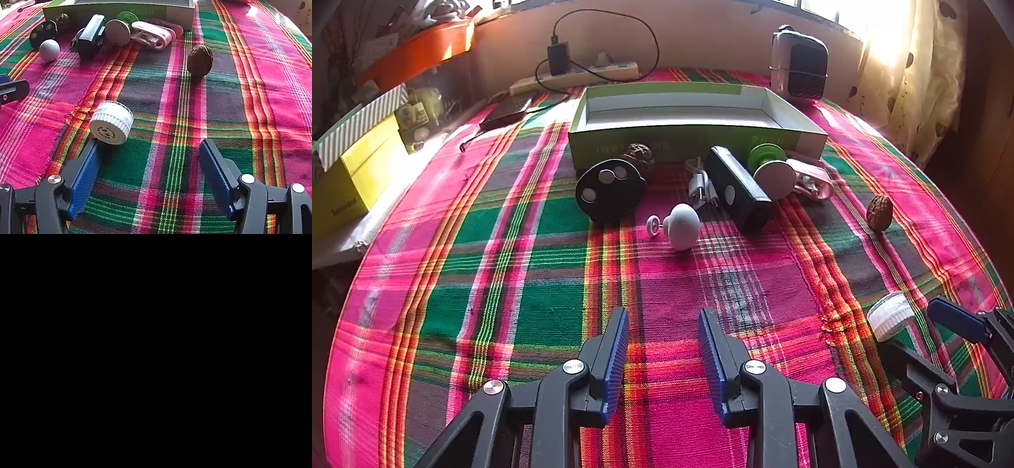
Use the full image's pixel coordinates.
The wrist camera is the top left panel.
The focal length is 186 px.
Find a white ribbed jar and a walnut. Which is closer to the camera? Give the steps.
White ribbed jar: at (112, 123), depth ≈ 10.2 cm
Walnut: at (199, 60), depth ≈ 16.2 cm
Depths: 10.2 < 16.2
Closer: white ribbed jar
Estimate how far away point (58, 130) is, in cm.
13.4
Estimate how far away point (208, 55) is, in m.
0.161
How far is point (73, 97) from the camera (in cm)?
15.9
